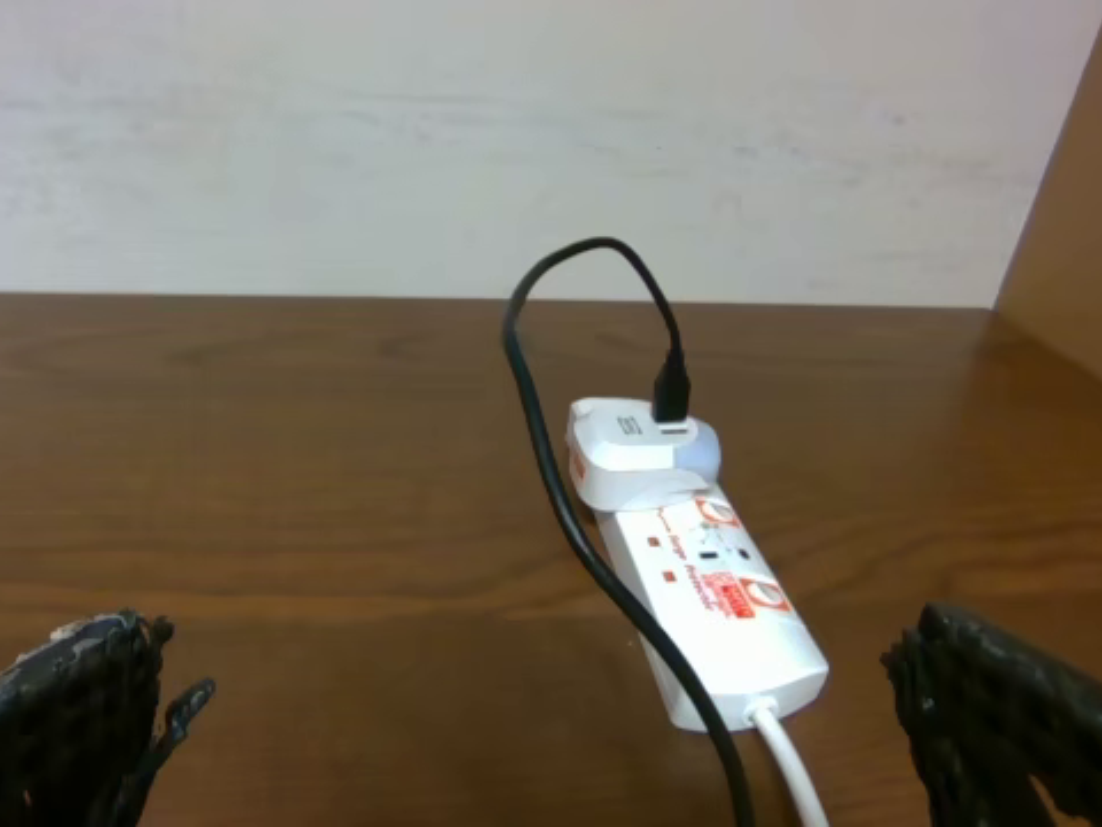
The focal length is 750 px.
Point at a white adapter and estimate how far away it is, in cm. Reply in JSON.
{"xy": [687, 559], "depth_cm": 33.1}
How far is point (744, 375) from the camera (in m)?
0.546
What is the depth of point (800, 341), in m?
0.605
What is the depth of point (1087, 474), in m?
0.465
